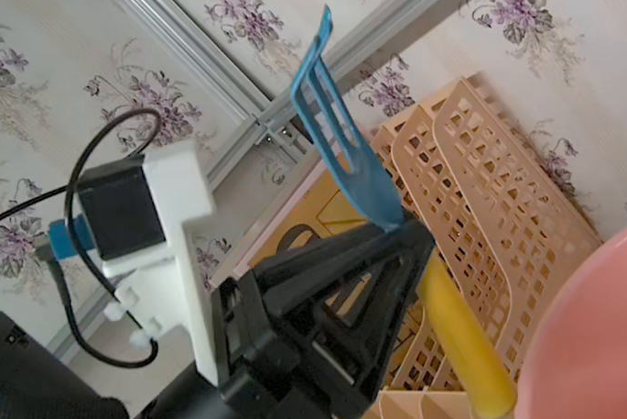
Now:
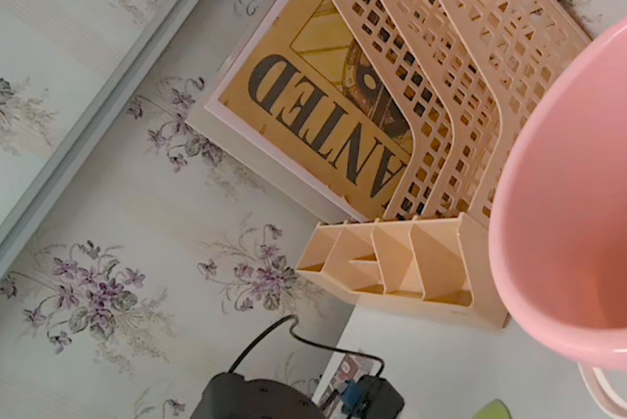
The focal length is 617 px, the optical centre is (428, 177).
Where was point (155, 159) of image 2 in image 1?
hidden
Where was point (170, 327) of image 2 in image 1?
out of view
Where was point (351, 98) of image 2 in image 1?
hidden
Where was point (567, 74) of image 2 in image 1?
[583, 268]
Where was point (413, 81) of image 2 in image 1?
hidden
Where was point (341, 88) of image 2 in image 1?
hidden
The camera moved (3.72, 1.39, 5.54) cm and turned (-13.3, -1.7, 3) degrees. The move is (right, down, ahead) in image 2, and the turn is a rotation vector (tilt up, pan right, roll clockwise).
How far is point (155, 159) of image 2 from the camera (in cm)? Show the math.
Same point in image 1: hidden, so can't triangulate
Estimated depth ≈ 75.3 cm
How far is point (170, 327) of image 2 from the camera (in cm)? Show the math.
Same point in image 1: out of view, so can't triangulate
Estimated depth ≈ 75.0 cm
